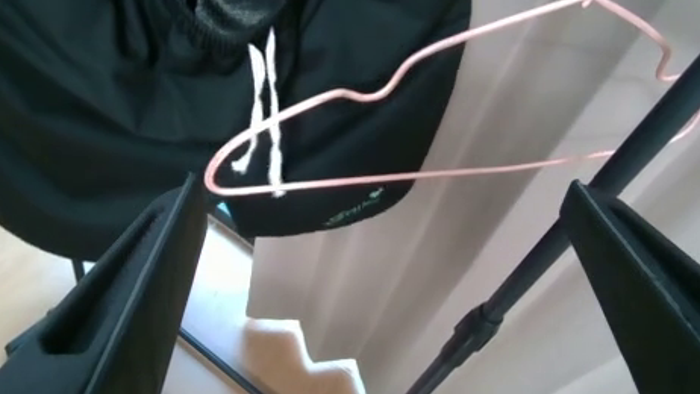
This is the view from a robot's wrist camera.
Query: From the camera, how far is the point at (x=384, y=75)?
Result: 19.4 in.
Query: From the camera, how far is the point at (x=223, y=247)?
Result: 55.2 in.
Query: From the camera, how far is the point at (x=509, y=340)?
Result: 33.7 in.
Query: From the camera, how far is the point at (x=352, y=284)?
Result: 38.2 in.
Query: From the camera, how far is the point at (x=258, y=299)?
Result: 46.0 in.
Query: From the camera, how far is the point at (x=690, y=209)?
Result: 21.4 in.
